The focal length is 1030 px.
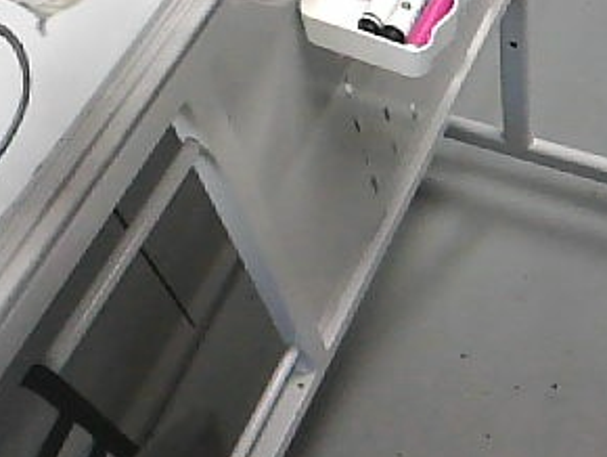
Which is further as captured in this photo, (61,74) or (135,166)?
(135,166)

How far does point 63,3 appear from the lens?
0.28m

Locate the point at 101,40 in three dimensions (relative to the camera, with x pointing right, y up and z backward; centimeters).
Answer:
(-7.8, 7.3, -41.2)

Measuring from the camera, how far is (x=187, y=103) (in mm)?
507

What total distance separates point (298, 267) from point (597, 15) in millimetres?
894

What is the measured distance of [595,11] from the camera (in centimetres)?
143.8

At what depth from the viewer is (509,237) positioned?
4.198ft

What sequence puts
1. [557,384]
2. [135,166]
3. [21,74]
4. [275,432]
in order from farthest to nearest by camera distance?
[557,384]
[275,432]
[135,166]
[21,74]

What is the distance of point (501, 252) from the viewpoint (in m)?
1.27

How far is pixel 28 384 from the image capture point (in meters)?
0.48

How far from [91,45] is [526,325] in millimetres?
897

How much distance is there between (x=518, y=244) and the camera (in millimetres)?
1272

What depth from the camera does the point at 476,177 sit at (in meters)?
1.33

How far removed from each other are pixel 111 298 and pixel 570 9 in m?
1.10

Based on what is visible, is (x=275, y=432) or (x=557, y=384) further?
(x=557, y=384)

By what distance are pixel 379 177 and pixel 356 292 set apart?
0.308 feet

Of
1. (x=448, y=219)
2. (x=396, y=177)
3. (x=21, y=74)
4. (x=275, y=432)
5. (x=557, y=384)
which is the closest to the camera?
(x=21, y=74)

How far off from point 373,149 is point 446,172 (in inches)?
22.75

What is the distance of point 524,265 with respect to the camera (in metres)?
1.26

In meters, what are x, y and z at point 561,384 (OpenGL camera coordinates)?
(0.297, -0.180, -1.172)

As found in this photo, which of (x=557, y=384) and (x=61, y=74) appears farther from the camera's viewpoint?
(x=557, y=384)

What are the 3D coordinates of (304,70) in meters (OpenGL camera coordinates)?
(0.001, 0.097, -0.632)

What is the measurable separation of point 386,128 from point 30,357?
1.282ft
